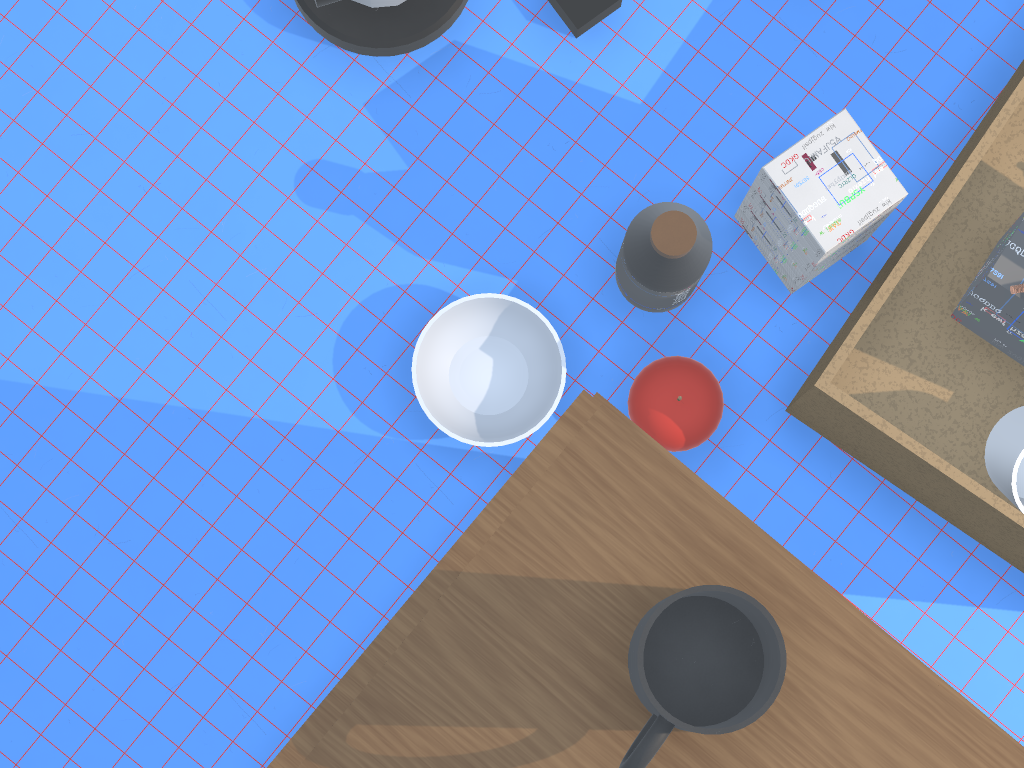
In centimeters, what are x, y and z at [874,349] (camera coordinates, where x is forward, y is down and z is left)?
(201.0, -2.5, -25.8)

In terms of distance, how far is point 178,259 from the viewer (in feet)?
6.600

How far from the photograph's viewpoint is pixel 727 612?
1.489 meters

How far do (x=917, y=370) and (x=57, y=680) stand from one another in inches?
25.42

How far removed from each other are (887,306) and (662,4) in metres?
0.271

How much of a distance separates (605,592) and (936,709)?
0.607 ft

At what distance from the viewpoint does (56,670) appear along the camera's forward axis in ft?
6.494

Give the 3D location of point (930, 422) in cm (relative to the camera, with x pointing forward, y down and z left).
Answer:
(200.5, 2.7, -29.7)

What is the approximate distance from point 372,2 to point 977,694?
2.121 feet

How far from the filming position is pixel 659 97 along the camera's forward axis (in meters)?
2.030

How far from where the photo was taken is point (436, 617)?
1.491 meters

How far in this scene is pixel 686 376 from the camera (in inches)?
76.77

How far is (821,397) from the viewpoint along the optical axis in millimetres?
1862

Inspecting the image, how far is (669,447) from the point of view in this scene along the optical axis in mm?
1962

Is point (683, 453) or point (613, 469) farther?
point (683, 453)

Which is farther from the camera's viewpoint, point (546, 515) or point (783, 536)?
point (783, 536)
